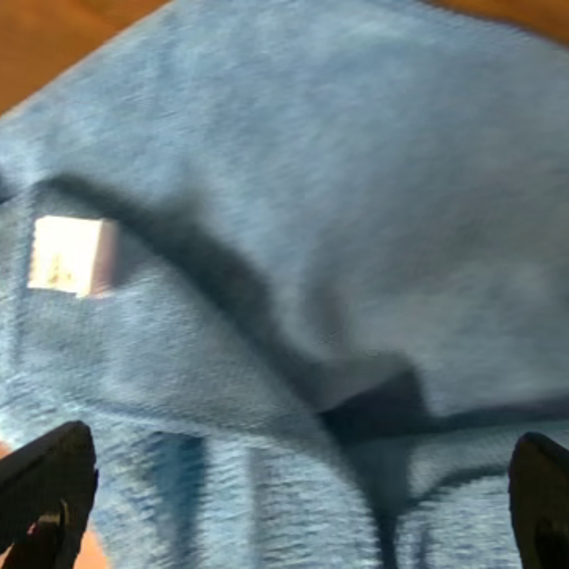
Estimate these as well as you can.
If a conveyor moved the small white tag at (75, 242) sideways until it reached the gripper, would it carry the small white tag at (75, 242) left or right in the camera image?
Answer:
right
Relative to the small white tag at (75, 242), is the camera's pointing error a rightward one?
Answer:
yes
